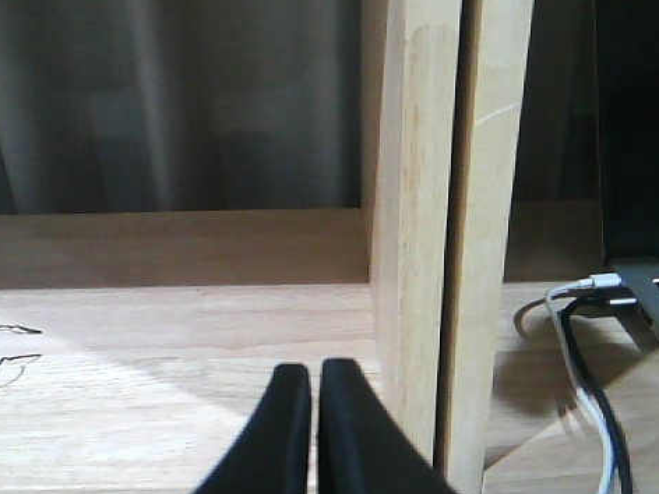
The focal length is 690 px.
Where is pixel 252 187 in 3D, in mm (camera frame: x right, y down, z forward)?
(-73, -56, 654)

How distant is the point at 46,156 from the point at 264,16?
0.238 m

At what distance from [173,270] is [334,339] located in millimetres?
145

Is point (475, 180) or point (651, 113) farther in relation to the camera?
point (651, 113)

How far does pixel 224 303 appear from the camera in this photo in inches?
17.66

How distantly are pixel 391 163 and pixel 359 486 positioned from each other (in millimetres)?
221

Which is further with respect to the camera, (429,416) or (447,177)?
(429,416)

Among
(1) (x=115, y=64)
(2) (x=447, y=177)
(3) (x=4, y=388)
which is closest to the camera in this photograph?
(2) (x=447, y=177)

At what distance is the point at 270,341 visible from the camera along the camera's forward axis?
410 millimetres

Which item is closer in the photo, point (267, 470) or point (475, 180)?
point (267, 470)

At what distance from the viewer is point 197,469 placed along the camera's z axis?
32.2cm

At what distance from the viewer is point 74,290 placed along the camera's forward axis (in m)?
0.466

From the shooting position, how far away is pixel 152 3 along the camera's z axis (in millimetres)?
573

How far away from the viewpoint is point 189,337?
0.416m

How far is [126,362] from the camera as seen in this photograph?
394 mm

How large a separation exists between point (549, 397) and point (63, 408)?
25.2 centimetres

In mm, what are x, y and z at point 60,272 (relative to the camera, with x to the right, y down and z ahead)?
(-190, 18, 489)

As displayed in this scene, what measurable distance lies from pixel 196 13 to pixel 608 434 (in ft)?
1.472

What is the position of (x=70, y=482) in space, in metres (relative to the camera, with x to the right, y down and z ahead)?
(-0.117, 0.107, 0.316)

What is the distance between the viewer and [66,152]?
2.070 ft

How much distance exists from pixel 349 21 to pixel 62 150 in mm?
284

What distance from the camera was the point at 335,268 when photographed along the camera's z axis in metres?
0.487

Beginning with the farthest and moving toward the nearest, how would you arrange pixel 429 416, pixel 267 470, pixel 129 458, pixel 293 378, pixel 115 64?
pixel 115 64 → pixel 129 458 → pixel 429 416 → pixel 293 378 → pixel 267 470
